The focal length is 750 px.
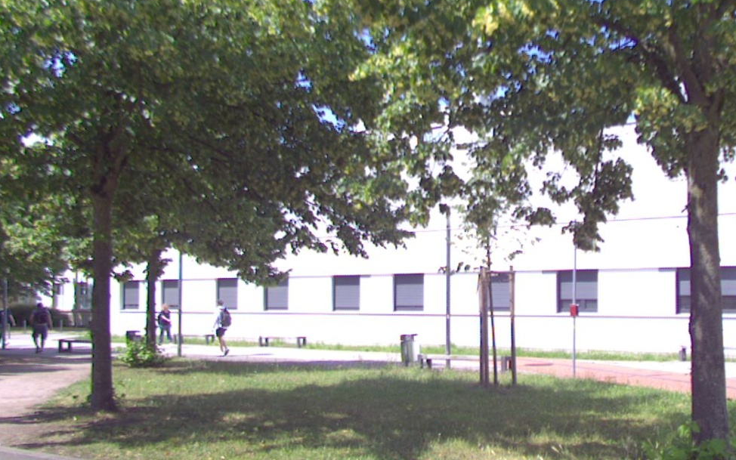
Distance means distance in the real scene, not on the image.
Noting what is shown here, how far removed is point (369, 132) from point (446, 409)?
3.90 meters

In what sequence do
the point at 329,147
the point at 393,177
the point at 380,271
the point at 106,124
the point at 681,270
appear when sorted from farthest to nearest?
the point at 380,271 → the point at 681,270 → the point at 106,124 → the point at 329,147 → the point at 393,177

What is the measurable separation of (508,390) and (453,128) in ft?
21.6

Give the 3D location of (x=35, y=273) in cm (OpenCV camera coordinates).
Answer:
(-915, 123, 2229)

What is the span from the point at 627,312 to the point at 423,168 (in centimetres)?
1969

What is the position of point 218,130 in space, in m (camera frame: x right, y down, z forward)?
(-1.94, -1.27, 10.43)

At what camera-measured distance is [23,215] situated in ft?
75.7

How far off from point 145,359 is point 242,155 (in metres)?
9.36

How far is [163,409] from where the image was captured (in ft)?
34.1

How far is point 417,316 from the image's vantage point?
96.9 ft

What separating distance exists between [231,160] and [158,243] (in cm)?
181

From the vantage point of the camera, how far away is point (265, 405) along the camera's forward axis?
1083cm

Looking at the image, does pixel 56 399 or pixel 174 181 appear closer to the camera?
pixel 174 181

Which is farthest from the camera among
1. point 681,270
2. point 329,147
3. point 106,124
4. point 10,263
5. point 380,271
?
point 380,271

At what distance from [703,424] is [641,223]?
54.9ft

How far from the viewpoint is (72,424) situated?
8693 mm

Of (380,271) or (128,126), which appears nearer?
(128,126)

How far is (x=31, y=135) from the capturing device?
33.9ft

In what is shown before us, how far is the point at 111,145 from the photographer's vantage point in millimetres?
8782

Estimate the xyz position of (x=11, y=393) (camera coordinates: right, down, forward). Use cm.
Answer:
(-604, 275, 1355)

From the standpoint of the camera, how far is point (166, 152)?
10.4 meters

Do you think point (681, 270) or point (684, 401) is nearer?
point (684, 401)

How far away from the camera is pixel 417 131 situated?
7791 mm
